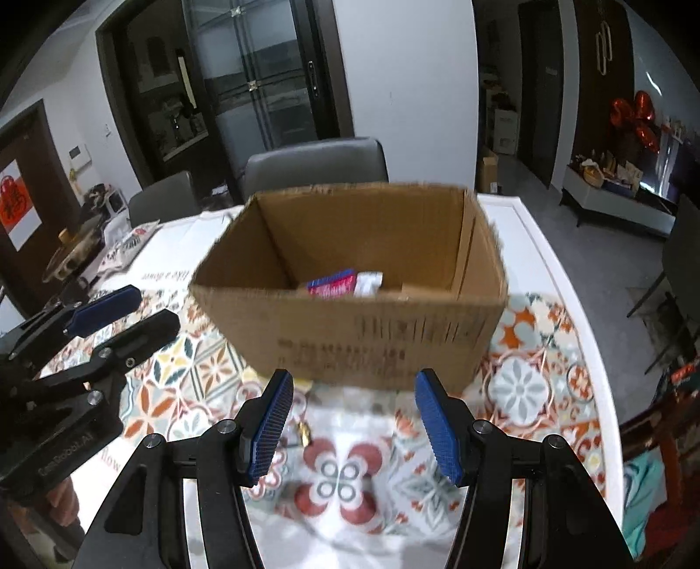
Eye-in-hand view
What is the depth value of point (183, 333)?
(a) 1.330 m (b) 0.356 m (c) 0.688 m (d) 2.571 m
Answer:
(b) 0.356 m
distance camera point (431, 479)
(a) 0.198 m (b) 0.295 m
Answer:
(a) 0.198 m
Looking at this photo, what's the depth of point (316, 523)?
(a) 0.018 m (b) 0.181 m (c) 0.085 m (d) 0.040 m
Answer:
(b) 0.181 m
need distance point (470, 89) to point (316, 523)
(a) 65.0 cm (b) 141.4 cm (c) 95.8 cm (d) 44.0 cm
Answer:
(b) 141.4 cm
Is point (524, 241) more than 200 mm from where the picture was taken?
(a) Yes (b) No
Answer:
(a) Yes
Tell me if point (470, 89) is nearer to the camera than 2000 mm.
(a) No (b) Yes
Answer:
(b) Yes
